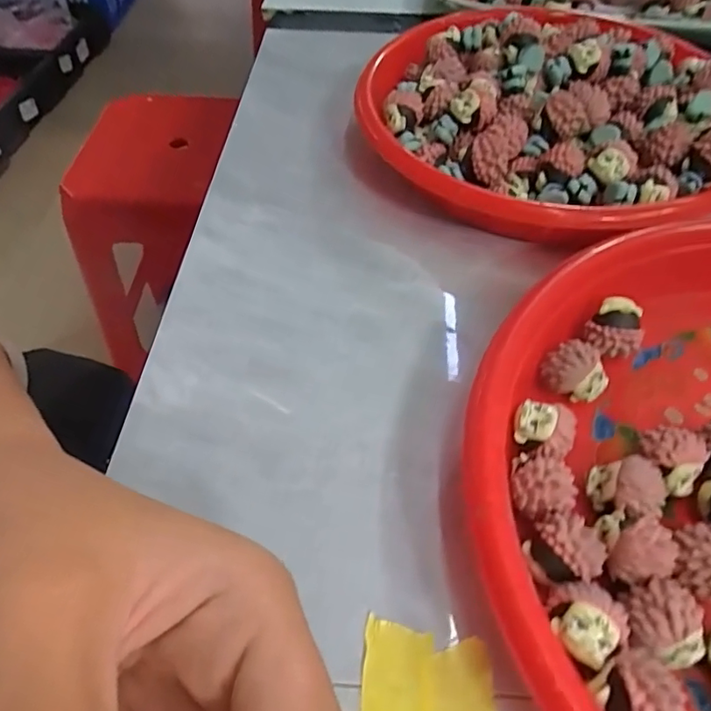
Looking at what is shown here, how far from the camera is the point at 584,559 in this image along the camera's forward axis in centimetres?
14.6

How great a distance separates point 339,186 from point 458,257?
78mm

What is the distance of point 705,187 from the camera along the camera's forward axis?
236mm

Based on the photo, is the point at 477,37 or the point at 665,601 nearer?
the point at 665,601

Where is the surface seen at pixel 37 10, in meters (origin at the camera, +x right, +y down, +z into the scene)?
(-1.203, -1.296, 2.186)

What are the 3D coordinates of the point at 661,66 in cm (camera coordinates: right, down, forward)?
(15.7, -14.7, 29.3)

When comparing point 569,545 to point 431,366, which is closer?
point 569,545

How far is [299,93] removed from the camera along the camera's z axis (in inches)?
13.50

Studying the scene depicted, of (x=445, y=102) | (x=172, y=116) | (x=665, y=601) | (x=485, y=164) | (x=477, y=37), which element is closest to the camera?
(x=665, y=601)

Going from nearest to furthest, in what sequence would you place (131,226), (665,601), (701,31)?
(665,601), (701,31), (131,226)

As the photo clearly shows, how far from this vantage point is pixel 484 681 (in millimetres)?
142

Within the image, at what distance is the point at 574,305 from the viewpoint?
0.202 meters

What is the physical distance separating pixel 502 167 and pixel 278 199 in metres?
0.108

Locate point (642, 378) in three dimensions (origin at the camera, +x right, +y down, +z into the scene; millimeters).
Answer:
(107, 9, 205)

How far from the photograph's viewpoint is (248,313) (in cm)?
23.0

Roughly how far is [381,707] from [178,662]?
64 mm

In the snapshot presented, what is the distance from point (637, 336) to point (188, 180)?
0.772 meters

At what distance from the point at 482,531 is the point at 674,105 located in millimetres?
236

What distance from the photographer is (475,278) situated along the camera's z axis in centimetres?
23.9

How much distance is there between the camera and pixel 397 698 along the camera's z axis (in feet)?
0.458

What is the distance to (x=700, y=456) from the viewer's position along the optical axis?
0.164 m

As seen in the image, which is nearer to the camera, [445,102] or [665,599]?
[665,599]

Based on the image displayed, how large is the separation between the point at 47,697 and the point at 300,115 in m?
0.314
